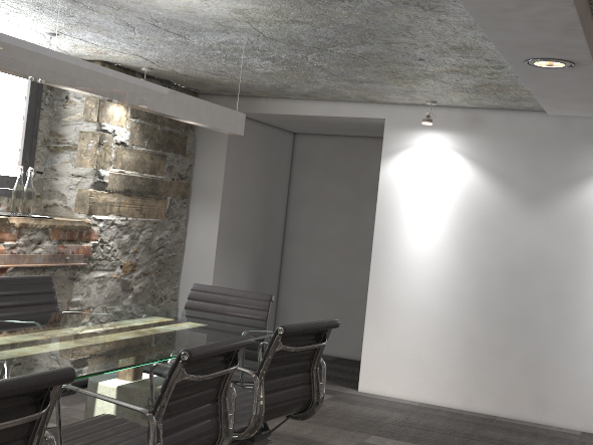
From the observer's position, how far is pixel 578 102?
15.7 ft

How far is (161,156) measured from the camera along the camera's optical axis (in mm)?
6728

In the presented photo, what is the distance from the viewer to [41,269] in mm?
5549

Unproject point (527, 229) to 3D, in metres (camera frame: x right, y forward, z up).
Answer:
(1.61, 6.22, -0.05)

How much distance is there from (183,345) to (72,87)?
1.07 meters

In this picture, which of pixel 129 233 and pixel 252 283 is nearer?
pixel 129 233

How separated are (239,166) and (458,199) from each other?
75.5 inches

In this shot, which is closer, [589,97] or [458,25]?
[458,25]

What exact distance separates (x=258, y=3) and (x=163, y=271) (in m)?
3.51

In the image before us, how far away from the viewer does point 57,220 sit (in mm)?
5622

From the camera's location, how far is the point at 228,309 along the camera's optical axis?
15.2 ft

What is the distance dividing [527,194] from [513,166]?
0.73 ft

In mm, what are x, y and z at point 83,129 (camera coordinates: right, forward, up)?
(-1441, 6012, 633)

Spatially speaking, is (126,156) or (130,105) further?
(126,156)

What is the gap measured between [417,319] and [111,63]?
2828 mm

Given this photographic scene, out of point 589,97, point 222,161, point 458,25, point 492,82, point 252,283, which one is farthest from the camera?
point 252,283

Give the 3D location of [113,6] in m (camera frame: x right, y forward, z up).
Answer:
(-0.87, 4.20, 1.03)

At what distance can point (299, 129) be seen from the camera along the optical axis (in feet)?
26.2

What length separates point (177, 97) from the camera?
12.7 feet

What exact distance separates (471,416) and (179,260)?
257 cm

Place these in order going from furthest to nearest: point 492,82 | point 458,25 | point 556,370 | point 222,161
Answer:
point 222,161, point 556,370, point 492,82, point 458,25

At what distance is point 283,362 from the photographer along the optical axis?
357 cm

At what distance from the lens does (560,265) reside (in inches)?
241
